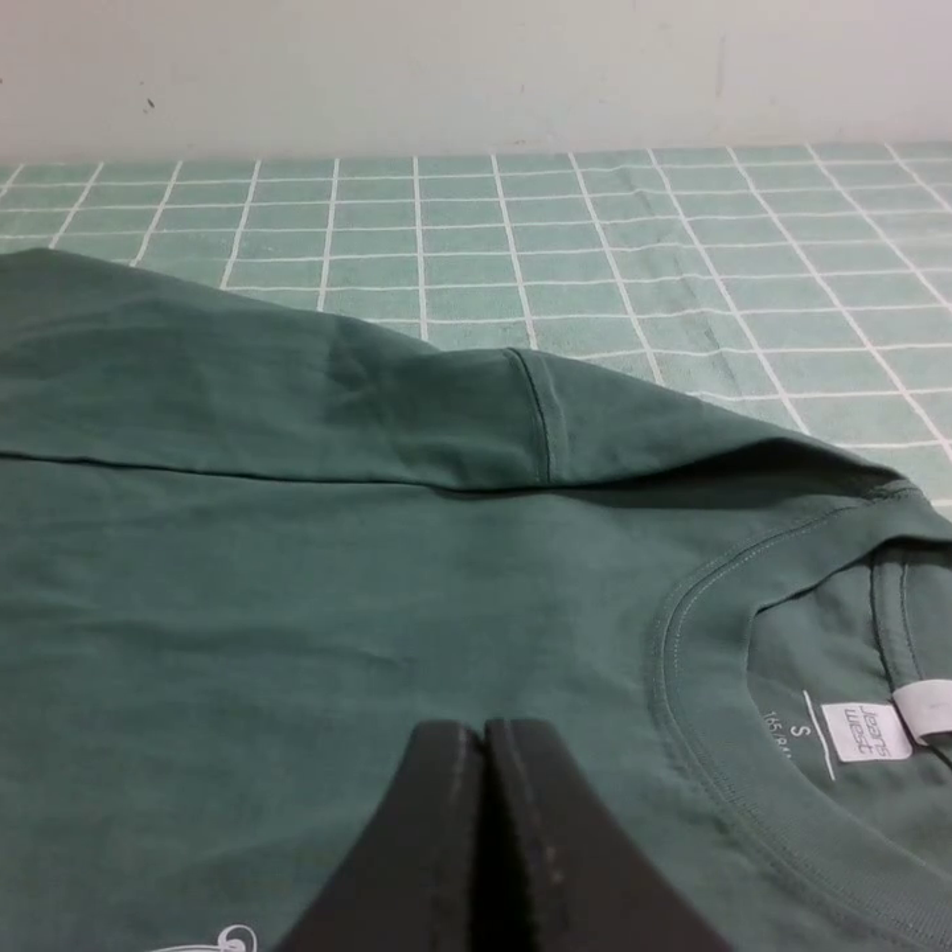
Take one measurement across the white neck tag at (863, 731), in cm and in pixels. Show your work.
True size ≈ 2.0 cm
Edge pixels: (829, 733), (903, 729)
Size in pixels = √((903 - 829)² + (733 - 729)²) = 74 px
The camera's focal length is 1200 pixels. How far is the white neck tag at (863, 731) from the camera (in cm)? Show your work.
Distance from the camera = focal length × true size / size in pixels = 1200 × 2.0 / 74 = 32.4 cm
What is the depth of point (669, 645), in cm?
35.2
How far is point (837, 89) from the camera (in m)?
0.72
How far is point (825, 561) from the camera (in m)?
0.38
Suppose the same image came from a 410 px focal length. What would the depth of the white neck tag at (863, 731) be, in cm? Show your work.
Distance from the camera = focal length × true size / size in pixels = 410 × 2.0 / 74 = 11.1 cm
